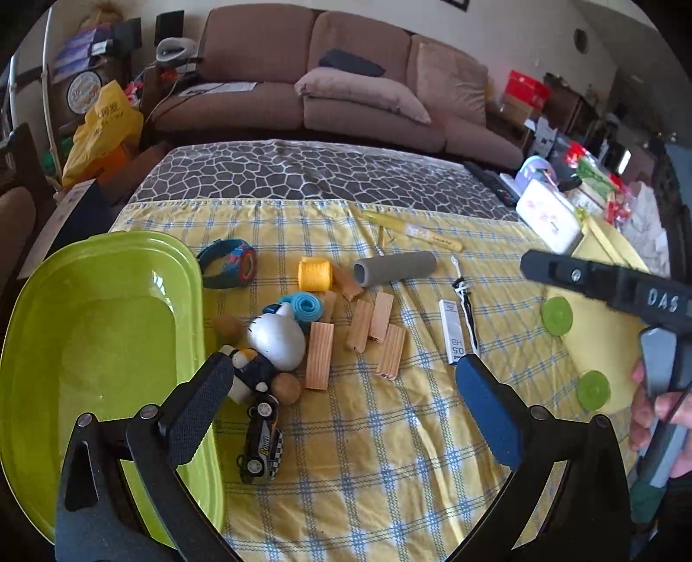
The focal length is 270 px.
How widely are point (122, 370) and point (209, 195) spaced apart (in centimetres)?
26.2

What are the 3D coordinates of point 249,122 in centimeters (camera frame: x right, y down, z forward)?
(-34.8, -57.5, 81.6)

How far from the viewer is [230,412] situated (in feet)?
0.54

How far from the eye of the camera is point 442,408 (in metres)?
0.19

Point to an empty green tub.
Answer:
(87, 337)

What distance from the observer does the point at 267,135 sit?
88.0 cm

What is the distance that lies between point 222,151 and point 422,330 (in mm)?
453

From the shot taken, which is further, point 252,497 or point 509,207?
point 509,207

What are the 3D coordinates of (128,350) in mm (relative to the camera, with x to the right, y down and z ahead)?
(-185, 61, 167)

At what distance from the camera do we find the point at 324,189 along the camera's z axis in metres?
0.39

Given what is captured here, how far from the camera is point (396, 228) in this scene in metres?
0.34

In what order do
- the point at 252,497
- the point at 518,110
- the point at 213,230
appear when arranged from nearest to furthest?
the point at 252,497, the point at 213,230, the point at 518,110

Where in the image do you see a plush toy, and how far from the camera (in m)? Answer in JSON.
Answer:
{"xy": [268, 346], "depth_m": 0.169}

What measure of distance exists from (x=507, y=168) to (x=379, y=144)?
81.8cm

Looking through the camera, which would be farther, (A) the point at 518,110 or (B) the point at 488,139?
(A) the point at 518,110

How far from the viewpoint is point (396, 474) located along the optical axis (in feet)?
0.50

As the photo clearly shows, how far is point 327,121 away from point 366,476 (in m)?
1.03

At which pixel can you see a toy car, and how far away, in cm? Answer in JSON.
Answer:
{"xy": [260, 441], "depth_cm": 13.6}

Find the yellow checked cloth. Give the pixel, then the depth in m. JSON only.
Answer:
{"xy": [389, 454], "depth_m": 0.164}

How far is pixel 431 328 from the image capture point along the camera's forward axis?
25.5 centimetres

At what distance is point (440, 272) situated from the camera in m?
0.32
